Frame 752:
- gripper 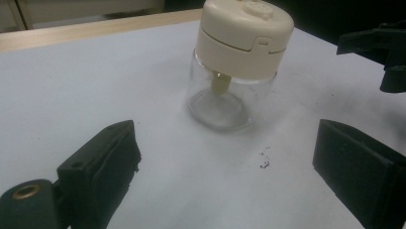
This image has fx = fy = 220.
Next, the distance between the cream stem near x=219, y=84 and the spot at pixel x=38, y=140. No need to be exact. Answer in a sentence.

It comes to 16 cm.

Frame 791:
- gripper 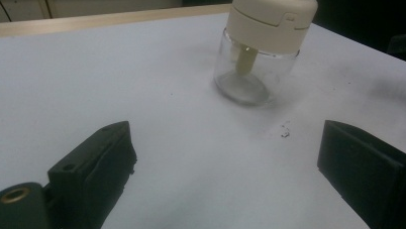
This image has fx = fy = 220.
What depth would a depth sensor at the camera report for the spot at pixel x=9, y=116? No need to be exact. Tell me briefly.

About 19 cm.

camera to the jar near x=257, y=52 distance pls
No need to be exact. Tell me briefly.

Around 21 cm.

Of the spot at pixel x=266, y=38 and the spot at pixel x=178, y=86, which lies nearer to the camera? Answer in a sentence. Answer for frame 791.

That's the spot at pixel x=266, y=38.

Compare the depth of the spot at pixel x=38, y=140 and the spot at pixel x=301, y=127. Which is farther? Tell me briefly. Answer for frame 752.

Looks like the spot at pixel x=301, y=127.

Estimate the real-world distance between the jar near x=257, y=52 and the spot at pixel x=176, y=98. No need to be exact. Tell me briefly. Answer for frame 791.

Estimated: 10 cm.

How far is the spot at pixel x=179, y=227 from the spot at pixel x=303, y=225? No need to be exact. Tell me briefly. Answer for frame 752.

Just about 10 cm.

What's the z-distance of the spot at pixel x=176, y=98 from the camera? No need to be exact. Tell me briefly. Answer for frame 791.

24 cm from the camera.

